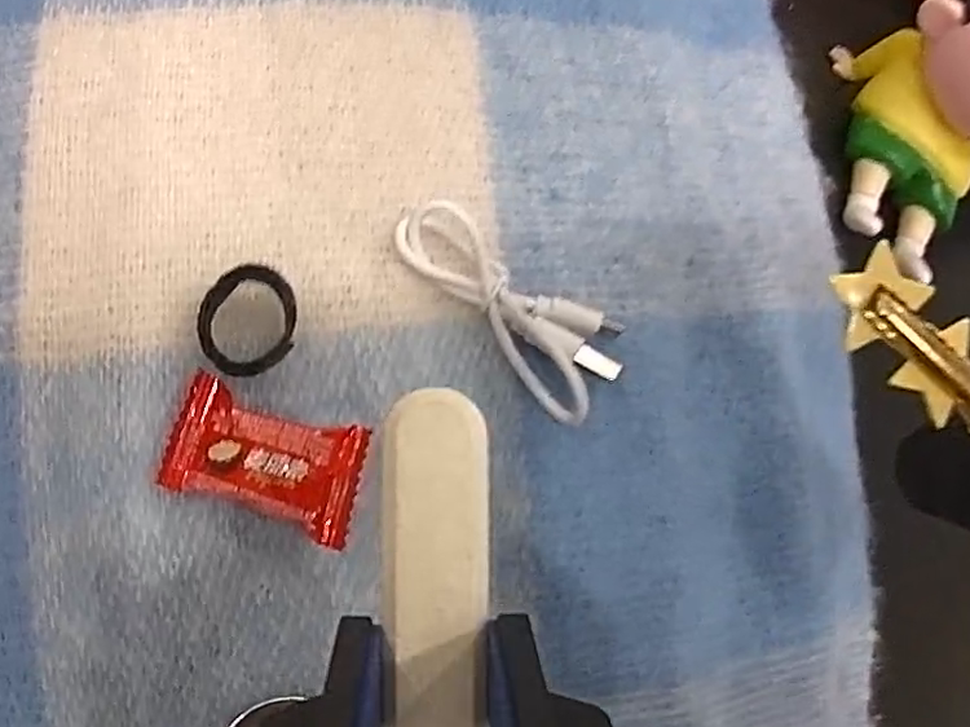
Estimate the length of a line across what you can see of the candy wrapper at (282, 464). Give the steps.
Actual span ≈ 4.6 cm
Opposite edges: (172, 427), (356, 490)
Span in the image = √((356 - 172)² + (490 - 427)²) = 194 px
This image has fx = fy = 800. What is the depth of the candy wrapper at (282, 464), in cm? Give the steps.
Distance from the camera = focal length · actual span / span in the image = 800 · 4.6 / 194 = 19.0 cm
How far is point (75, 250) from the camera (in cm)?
18.3
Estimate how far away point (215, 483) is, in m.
0.178
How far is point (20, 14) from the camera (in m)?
0.182
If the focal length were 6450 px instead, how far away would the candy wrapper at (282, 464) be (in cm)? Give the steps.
Distance from the camera = focal length · actual span / span in the image = 6450 · 4.6 / 194 = 152.9 cm
